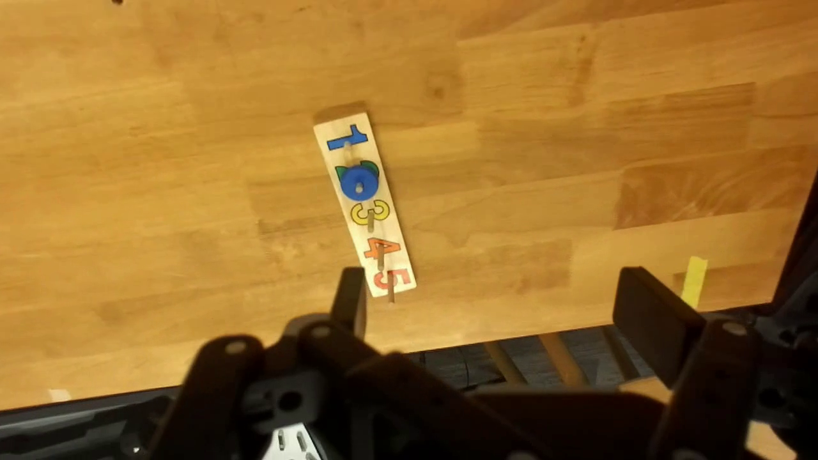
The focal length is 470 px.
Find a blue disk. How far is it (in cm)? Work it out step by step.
Location: (359, 179)
Endpoints: (340, 183), (378, 183)
Apparent size = 378 - 340 = 38 px
Real size ≈ 3.8 cm
Depth = focal length * real size / apparent size = 470 * 3.8 / 38 = 47.0 cm
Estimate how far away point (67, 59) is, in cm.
41.7
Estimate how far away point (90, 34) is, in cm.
40.8
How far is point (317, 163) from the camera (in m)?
0.479
